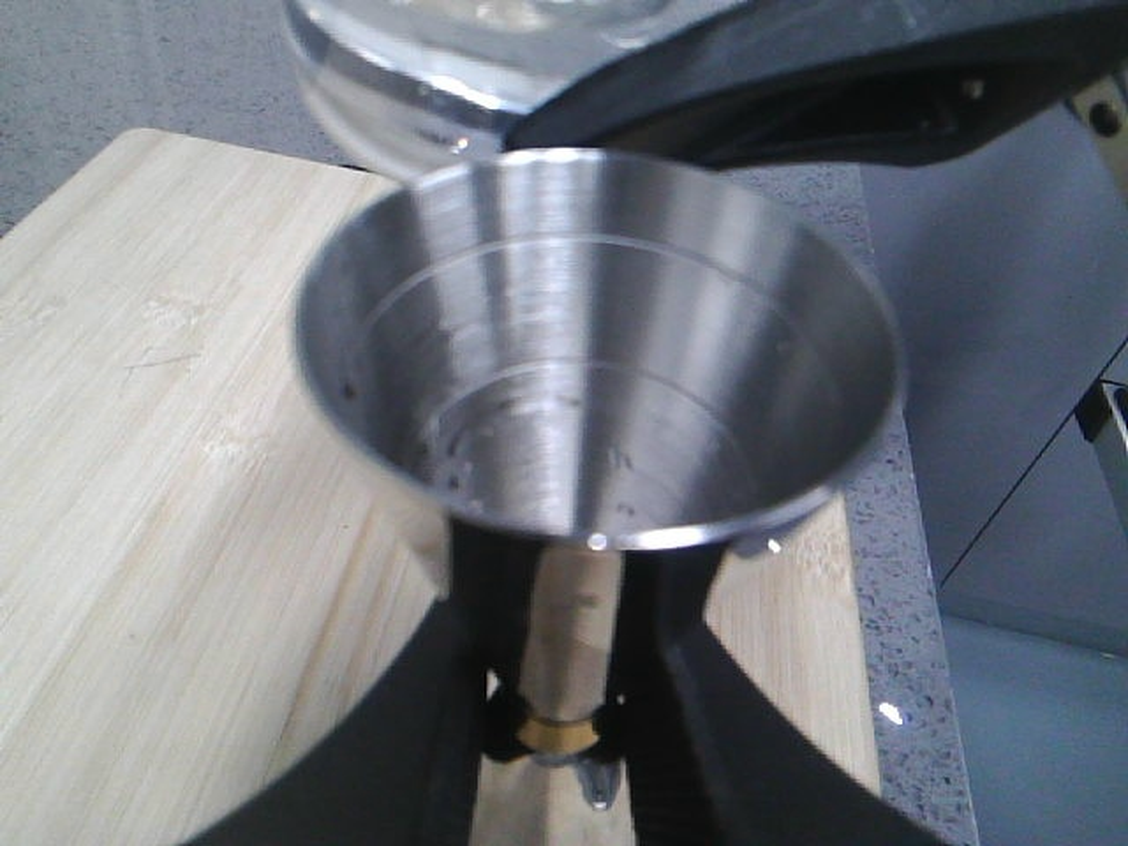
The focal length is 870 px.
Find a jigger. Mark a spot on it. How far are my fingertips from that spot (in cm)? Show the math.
Where the fingertips would meet: at (562, 635), depth ≈ 11.6 cm
Jigger: at (593, 365), depth ≈ 11.6 cm
Forward = object depth - fingertip depth = 11.6 - 11.6 = 0.0 cm
Right of the fingertips ≈ 0.4 cm
Down from the fingertips ≈ -3.6 cm
Total distance = √(forward² + right² + down²) = √(0.0² + 0.4² + (-3.6)²) = 3.6 cm
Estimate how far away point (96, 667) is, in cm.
18.7
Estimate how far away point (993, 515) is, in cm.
87.1
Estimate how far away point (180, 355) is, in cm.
25.7
